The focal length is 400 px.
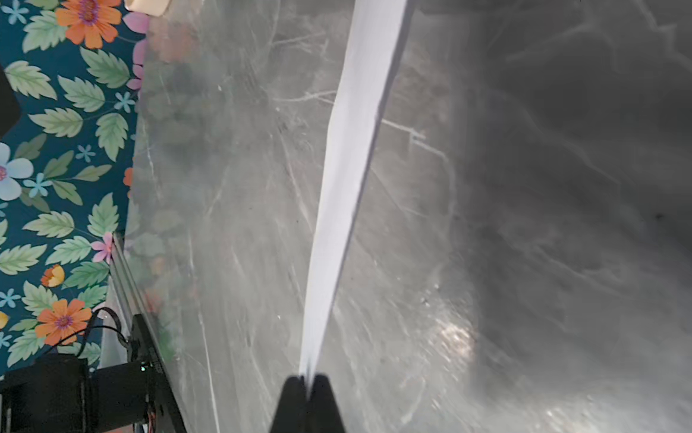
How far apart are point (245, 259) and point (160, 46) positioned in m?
0.339

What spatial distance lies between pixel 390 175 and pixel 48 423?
42.6cm

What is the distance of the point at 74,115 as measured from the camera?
0.585 metres

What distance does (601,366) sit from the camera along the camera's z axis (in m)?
0.144

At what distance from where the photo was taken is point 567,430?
153 mm

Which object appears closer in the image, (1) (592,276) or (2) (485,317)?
(1) (592,276)

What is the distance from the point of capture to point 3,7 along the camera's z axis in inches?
18.78

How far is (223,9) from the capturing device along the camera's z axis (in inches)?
13.96

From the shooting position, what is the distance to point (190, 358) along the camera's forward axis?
1.333 ft

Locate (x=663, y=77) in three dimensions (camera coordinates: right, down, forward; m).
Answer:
(0.093, -0.040, 0.129)

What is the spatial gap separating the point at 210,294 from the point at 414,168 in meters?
0.253

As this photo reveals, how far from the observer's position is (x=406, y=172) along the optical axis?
0.199m

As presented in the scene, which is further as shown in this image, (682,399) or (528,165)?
(528,165)

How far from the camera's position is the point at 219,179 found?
1.178 feet

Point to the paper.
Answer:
(374,69)

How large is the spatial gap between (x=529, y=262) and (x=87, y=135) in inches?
27.01

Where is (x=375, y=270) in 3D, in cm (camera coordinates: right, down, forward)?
(1.4, 2.5, 21.5)

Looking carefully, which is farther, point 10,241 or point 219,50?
point 10,241
